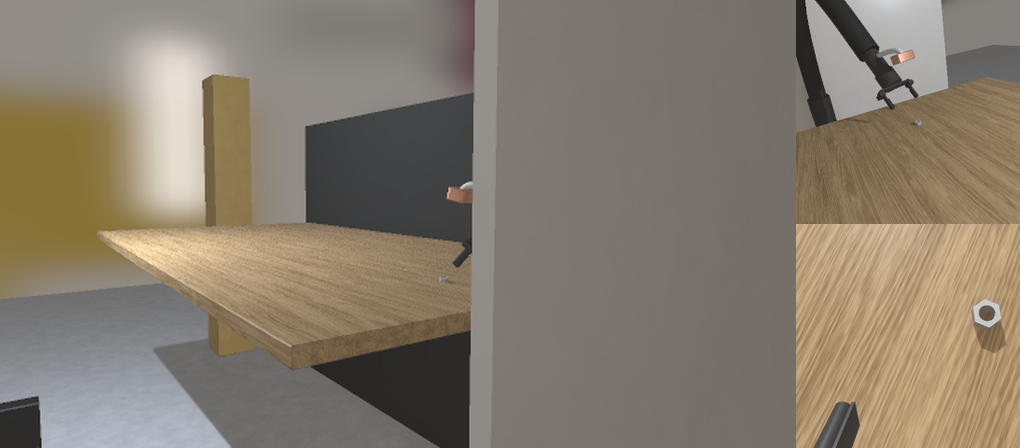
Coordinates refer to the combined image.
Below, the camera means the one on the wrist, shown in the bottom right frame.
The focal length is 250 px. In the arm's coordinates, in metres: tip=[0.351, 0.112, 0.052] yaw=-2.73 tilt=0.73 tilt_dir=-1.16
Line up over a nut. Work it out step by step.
Nut: at (989, 308)
Where the gripper would land if lowered straight down: (956, 407)
Gap right in the picture ≈ 0.020 m
Gap up in the picture ≈ 0.060 m
Picture right, in the arm's axes = (cos(yaw), sin(yaw)) = (cos(-2.73), sin(-2.73)) = (-0.916, -0.400)
Picture up, in the arm's axes = (-sin(yaw), cos(yaw)) = (0.400, -0.916)
Move = gap right × picture right + gap up × picture up = 0.020 × (-0.916, -0.400) + 0.060 × (0.400, -0.916) = (0.006, -0.063) m
Goal = tip + move = (0.351, 0.112) + (0.006, -0.063) = (0.357, 0.049) m
Length of the move = √(0.006² + (-0.063)²) = 0.063 m
Already lined up (within 0.02 m)? 0.063 ≥ 0.02, so no
